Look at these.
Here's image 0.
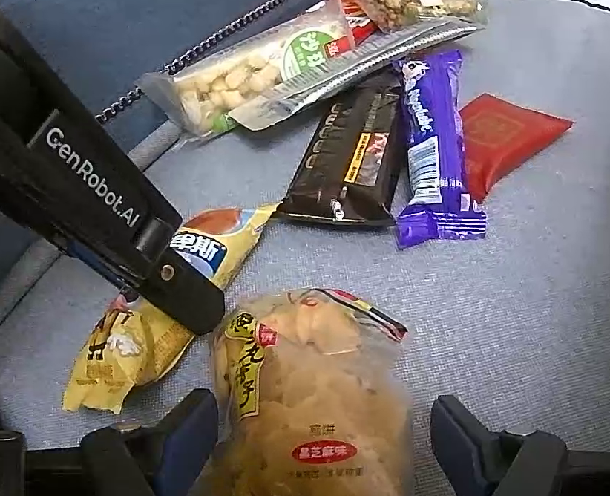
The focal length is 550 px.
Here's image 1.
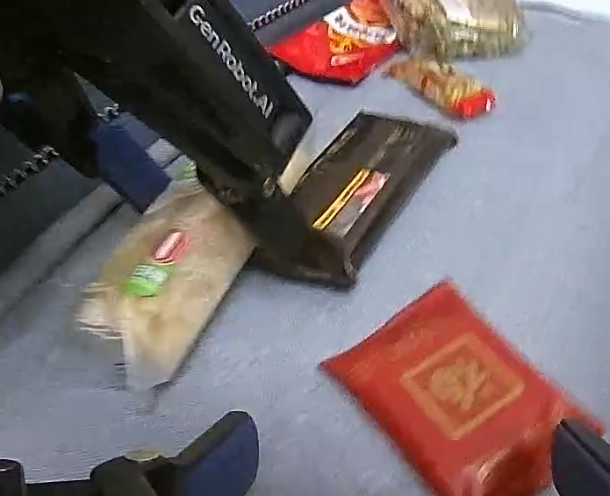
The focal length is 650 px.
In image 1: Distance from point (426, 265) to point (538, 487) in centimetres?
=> ~11.7 cm
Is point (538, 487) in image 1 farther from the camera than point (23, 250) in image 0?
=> no
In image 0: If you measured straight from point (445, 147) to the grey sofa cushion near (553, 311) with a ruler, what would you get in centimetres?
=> ~8.4 cm
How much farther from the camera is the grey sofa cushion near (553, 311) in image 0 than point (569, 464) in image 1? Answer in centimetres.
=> 9.4 cm
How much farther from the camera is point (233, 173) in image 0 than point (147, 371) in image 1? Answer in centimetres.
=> 6.5 cm
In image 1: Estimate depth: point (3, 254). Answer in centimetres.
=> ~24.9 cm
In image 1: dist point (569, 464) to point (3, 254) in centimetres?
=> ~22.4 cm
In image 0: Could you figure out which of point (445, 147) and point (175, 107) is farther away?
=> point (175, 107)
